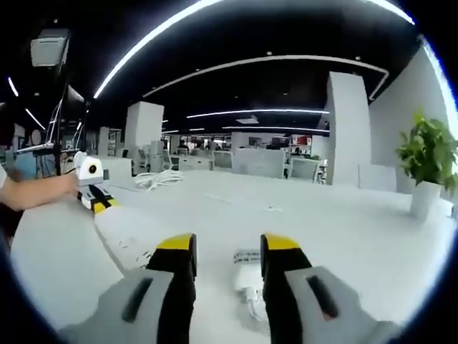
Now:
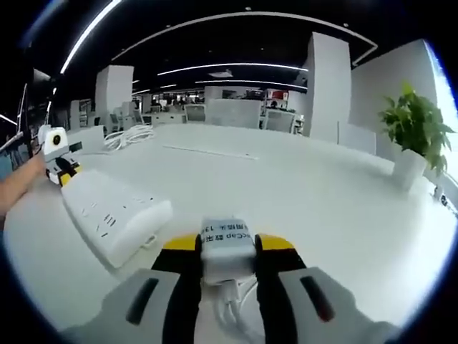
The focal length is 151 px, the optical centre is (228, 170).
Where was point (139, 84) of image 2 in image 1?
[168, 124]
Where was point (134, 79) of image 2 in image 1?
[164, 119]
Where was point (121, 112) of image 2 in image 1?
[149, 150]
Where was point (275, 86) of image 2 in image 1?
[299, 131]
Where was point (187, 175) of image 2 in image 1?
[216, 224]
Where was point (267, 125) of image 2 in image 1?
[291, 172]
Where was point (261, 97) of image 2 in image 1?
[286, 143]
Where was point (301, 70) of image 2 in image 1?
[323, 113]
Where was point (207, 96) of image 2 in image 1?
[233, 142]
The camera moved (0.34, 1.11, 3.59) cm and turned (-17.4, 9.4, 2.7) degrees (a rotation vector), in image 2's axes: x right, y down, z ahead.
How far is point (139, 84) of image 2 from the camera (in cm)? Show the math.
In image 1: (168, 124)
Lens distortion: too large to triangulate
Depth ≈ 402.6 cm
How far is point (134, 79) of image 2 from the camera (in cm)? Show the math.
In image 1: (164, 119)
Lens distortion: too large to triangulate
Depth ≈ 381.1 cm
